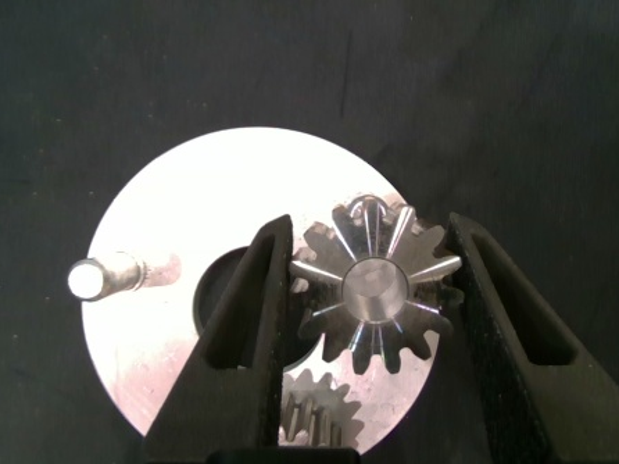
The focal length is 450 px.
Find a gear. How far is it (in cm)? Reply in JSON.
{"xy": [368, 264], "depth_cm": 10.4}
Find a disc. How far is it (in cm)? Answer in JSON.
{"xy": [244, 175], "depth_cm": 16.7}
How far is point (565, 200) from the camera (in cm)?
17.0
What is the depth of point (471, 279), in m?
0.10
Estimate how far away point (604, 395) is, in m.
0.07
